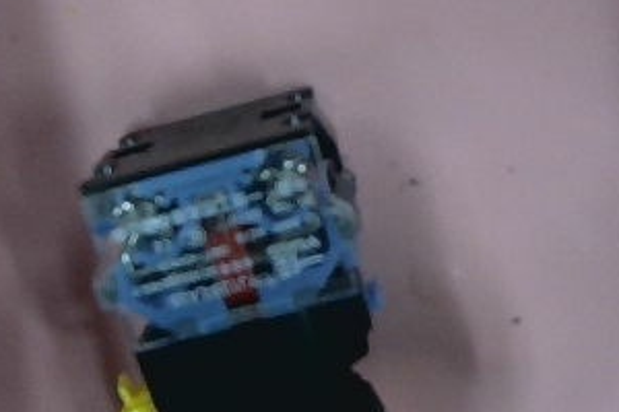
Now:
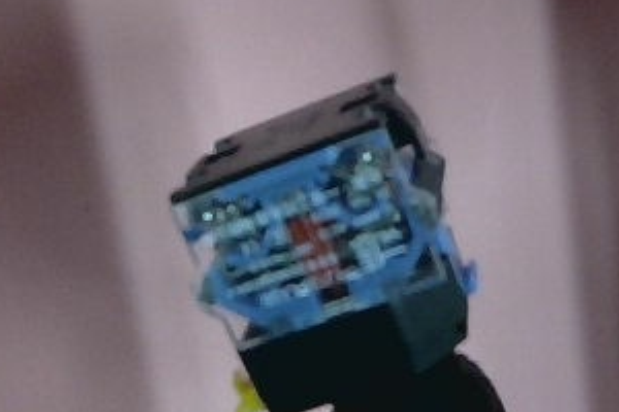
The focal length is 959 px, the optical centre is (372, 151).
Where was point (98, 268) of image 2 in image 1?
[36, 130]
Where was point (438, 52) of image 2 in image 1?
out of view
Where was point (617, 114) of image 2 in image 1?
out of view
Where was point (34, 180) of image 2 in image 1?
out of view
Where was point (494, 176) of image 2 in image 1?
out of view
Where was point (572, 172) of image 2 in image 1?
out of view
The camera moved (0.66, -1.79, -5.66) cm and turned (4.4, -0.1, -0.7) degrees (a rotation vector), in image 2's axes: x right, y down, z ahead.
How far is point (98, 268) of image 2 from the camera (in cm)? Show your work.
In image 1: (36, 130)
Lens distortion: small
Corrected for the turn = (36, 130) rotated by (-4.4, 0.1, 0.7) degrees = (37, 200)
Shift in y = 200 - 268 = -68 px
Pixels from centre = 200 - 151 = 49 px
Depth = (focal length * move down - pixels from centre * move ahead) / shift = (959 * (-1.79) - 49 * (-5.66)) / (-68) = (-1716.61 - (-277.34)) / (-68) = -1439.27 / (-68) = 21.2 cm
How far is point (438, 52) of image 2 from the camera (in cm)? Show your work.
In image 1: out of view, so can't triangulate
Depth by eye: about 20.4 cm
